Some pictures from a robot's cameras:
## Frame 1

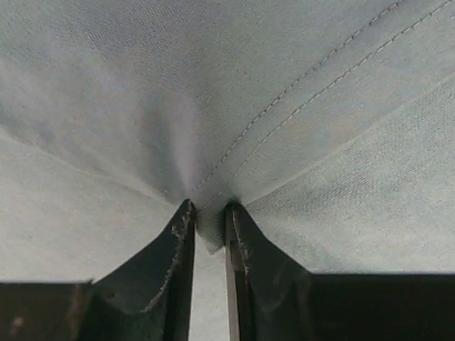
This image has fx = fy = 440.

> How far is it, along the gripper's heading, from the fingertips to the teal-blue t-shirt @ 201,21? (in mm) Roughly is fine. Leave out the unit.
17
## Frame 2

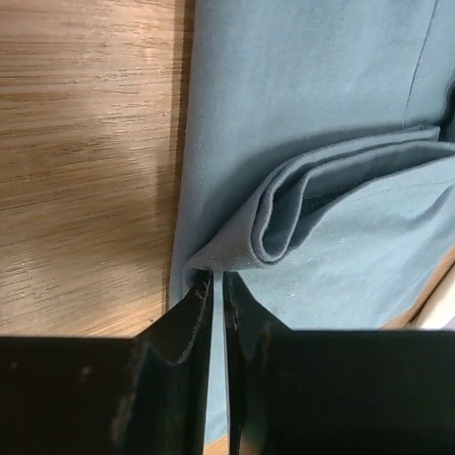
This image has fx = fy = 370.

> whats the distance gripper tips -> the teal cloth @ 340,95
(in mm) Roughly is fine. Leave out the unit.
81
